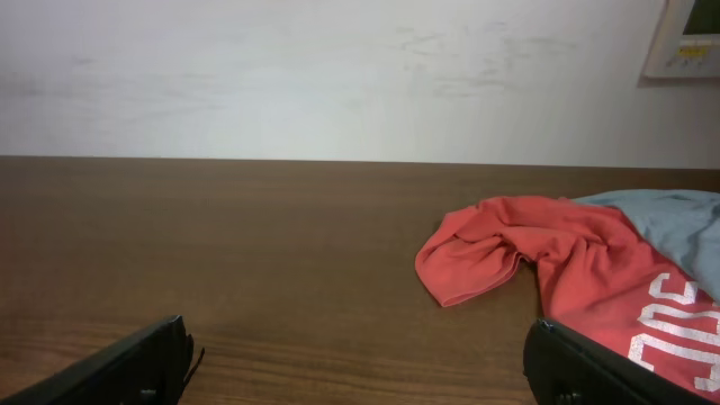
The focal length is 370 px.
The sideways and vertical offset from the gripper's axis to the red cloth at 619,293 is 22 cm to the right and 13 cm down.
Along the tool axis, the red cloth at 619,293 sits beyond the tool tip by 18 cm.
